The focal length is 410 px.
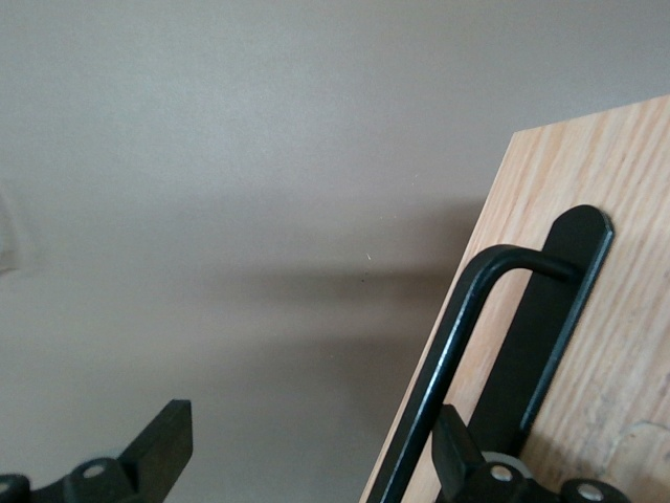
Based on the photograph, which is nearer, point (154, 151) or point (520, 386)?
point (520, 386)

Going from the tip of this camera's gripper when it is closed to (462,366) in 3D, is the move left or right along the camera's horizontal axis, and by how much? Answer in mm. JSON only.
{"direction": "right", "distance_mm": 73}

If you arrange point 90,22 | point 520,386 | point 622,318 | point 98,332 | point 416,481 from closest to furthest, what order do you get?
point 622,318 < point 520,386 < point 416,481 < point 90,22 < point 98,332

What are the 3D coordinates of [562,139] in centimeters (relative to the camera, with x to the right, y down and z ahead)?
(10.7, -5.6, 19.3)

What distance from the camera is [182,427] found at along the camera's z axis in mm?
139

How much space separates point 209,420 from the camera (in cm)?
39.8

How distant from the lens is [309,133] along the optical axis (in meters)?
0.36

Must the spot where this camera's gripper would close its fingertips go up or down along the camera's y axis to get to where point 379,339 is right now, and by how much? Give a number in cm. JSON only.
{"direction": "down", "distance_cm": 2.9}

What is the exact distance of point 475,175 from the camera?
0.39 meters

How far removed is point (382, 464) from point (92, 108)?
1.173 ft

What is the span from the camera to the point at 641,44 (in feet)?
1.24

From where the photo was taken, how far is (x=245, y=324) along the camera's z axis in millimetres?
386

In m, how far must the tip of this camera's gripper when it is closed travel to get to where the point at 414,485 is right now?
0.08

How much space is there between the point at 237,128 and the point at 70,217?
0.540 feet

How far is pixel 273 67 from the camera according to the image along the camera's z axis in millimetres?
349

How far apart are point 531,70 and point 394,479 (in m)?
0.38

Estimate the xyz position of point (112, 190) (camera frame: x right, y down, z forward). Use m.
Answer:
(-0.197, -0.059, 0.352)

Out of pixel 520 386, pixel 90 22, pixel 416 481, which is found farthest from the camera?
pixel 90 22

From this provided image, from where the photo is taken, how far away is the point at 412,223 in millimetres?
386

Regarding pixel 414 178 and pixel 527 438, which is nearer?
pixel 527 438

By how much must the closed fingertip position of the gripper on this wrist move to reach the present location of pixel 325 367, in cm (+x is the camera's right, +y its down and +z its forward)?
(-0.1, 5.6, 23.8)

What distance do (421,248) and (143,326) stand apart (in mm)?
271

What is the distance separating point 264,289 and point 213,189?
0.336 feet

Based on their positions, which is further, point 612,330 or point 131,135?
point 131,135

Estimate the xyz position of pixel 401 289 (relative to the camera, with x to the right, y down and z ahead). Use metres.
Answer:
(0.062, 0.032, 0.396)

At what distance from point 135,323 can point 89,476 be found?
303mm

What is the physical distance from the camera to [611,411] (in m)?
0.13
